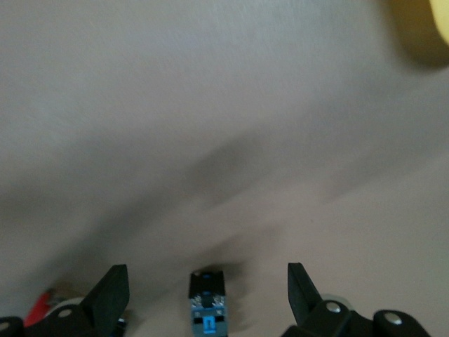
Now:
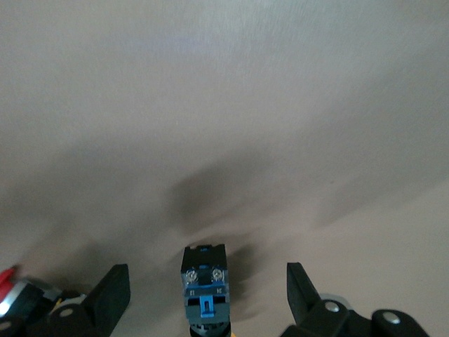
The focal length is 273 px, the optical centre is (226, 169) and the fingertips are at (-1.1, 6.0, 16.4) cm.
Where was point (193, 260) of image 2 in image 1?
[197, 286]
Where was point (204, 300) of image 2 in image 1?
[206, 320]
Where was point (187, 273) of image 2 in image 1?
[193, 298]
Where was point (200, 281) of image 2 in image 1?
[204, 304]
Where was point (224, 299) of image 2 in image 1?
[223, 318]
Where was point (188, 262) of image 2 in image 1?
[194, 288]
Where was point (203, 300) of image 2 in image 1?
[205, 319]
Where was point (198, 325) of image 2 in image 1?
out of view
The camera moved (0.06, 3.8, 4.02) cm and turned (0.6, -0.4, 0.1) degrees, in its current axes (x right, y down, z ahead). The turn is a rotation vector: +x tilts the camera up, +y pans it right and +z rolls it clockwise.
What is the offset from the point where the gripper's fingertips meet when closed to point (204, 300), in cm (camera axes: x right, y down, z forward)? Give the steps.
Match in image 1: (206, 320)
Lens distortion: small
With the camera's turn undone = (206, 320) rotated by (-0.6, 0.4, -0.1) degrees = (208, 324)
Shift in y = 324 − 300 = 24 px
Pixels from centre = 324 − 169 = 155 px
Depth = (focal length × move down − pixels from centre × move ahead) ÷ shift = (273 × 3.8 − 155 × 4.02) ÷ 24 = (1037.4 − 623.1) ÷ 24 = 414.3 ÷ 24 = 17.3 cm
Right of the camera = (x − centre x) × depth ÷ focal length = (204 − 226) × 17.3 ÷ 273 = -1.4 cm
Down from the camera = (y − centre y) × depth ÷ focal length = (300 − 169) × 17.3 ÷ 273 = 8.3 cm
Offset = (right, down, depth) − fingertips = (-1.4, 8.3, 17.3) − (-1.1, 6.0, 16.4) = (-0.3, 2.3, 0.9) cm
Would closing now pinch that exact spot? no
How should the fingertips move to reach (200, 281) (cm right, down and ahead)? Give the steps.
Match in image 1: (204, 304)
Lens distortion: small
With the camera's turn undone = (204, 304) rotated by (-0.6, 0.4, -0.1) degrees = (206, 308)
Shift in y = 308 − 281 = 27 px
Pixels from centre = 308 − 169 = 139 px
Depth = (focal length × move down − pixels from centre × move ahead) ÷ shift = (273 × 3.8 − 139 × 4.02) ÷ 27 = (1037.4 − 558.78) ÷ 27 = 478.62 ÷ 27 = 17.7 cm
Right of the camera = (x − centre x) × depth ÷ focal length = (200 − 226) × 17.7 ÷ 273 = -1.7 cm
Down from the camera = (y − centre y) × depth ÷ focal length = (281 − 169) × 17.7 ÷ 273 = 7.3 cm
Offset = (right, down, depth) − fingertips = (-1.7, 7.3, 17.7) − (-1.1, 6.0, 16.4) = (-0.6, 1.3, 1.3) cm
Would closing now pinch that exact spot? maybe
